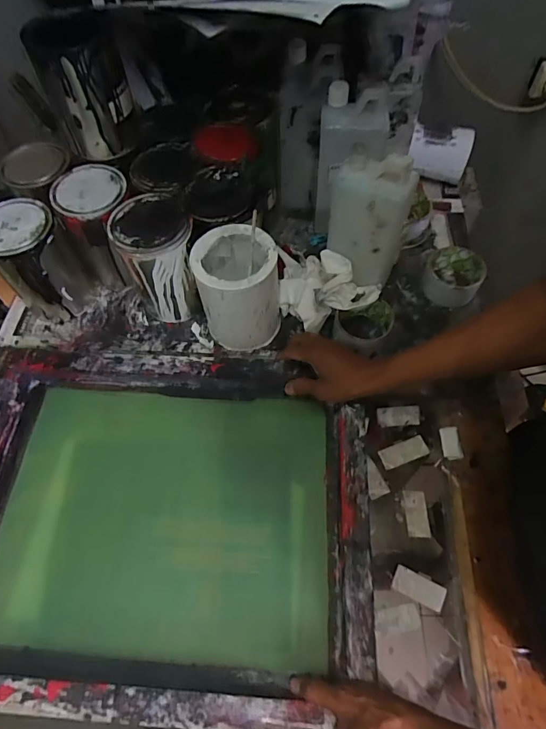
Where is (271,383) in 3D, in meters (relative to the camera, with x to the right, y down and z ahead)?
(-0.002, 0.027, 0.587)

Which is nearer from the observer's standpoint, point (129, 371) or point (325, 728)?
point (325, 728)

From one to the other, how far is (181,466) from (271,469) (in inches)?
4.54

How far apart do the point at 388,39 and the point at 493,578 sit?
2.346 ft

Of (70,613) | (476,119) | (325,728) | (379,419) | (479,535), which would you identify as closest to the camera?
(325,728)

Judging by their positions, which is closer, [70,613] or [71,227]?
[70,613]

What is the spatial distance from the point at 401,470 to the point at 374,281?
270 mm

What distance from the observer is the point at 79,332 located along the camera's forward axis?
65.4cm

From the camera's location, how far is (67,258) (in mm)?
610

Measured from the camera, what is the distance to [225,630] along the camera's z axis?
1.490ft

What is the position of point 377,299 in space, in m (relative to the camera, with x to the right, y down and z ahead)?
(0.151, -0.093, 0.617)

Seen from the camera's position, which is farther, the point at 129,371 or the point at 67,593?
the point at 129,371

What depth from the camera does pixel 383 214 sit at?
1.743ft

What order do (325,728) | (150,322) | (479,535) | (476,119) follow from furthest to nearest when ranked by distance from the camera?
(476,119) → (150,322) → (479,535) → (325,728)

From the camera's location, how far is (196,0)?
0.485m

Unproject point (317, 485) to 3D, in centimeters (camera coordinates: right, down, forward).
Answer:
(5.6, 15.2, 52.9)

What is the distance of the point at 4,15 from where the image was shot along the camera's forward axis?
74.6 centimetres

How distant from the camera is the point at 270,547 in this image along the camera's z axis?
496mm

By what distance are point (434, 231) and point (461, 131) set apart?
173mm

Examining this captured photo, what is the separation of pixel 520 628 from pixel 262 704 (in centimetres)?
28.5

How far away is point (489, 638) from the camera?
1.456 feet

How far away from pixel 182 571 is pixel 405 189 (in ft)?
1.707

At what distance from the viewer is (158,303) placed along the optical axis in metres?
0.628
